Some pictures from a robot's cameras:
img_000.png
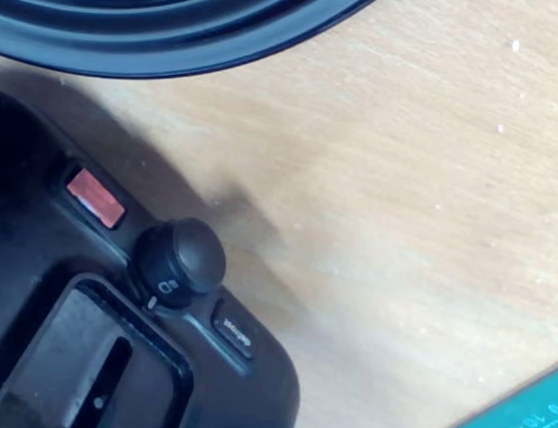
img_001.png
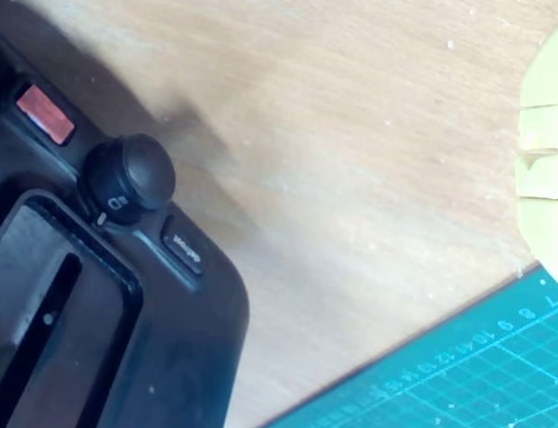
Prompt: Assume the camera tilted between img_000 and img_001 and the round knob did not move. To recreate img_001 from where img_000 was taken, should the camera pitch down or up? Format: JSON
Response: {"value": "down"}

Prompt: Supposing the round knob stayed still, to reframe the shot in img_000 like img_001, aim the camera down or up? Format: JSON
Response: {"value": "down"}

